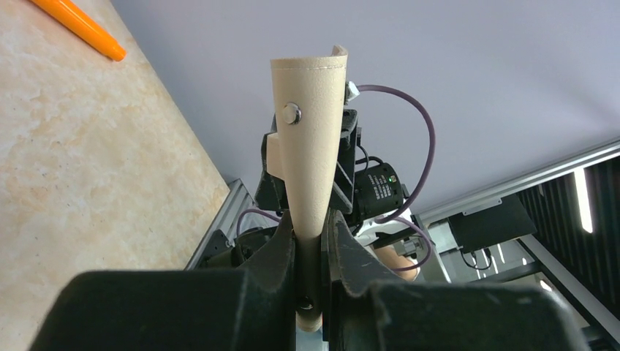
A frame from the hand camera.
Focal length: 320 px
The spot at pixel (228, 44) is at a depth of 67.2 cm.
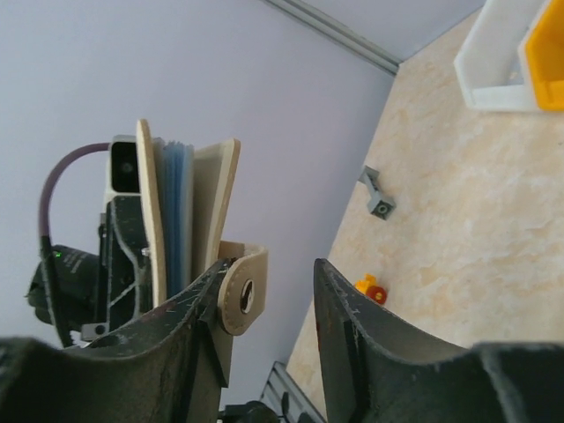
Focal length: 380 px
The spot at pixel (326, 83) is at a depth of 86.1 cm.
